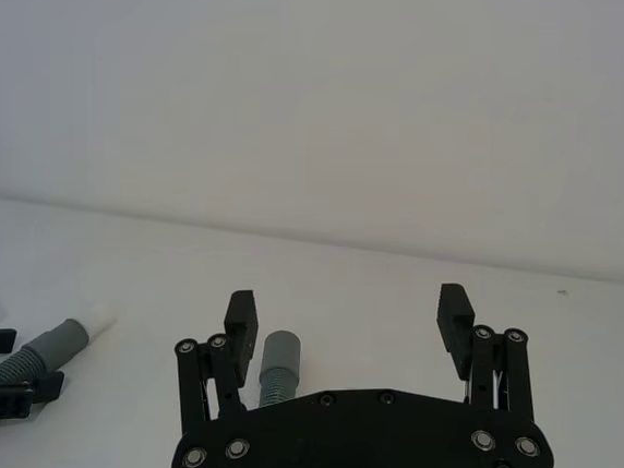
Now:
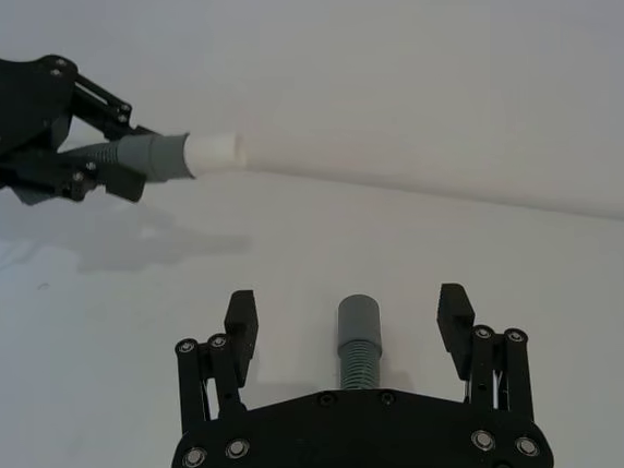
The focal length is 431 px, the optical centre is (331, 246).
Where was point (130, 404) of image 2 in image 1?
[60, 434]
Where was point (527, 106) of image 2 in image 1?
[432, 172]
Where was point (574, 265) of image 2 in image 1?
[477, 307]
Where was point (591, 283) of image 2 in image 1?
[490, 321]
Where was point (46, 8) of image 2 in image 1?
[13, 76]
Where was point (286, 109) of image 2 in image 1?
[230, 170]
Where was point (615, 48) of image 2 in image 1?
[494, 128]
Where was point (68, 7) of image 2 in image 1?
[34, 76]
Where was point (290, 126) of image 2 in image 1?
[233, 184]
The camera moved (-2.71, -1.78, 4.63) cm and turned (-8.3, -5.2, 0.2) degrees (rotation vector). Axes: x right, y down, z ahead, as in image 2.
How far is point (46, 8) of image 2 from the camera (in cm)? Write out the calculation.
In image 1: (13, 76)
Lens distortion: small
Corrected for the turn = (13, 76) rotated by (8.3, 5.2, -0.2) degrees = (50, 14)
Shift in y = 14 − 8 = 6 px, too small to triangulate
Depth ≈ 44.9 cm
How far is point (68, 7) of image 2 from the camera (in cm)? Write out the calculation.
In image 1: (34, 76)
Lens distortion: small
Corrected for the turn = (34, 76) rotated by (8.3, 5.2, -0.2) degrees = (70, 13)
Shift in y = 13 − 7 = 6 px, too small to triangulate
Depth ≈ 44.2 cm
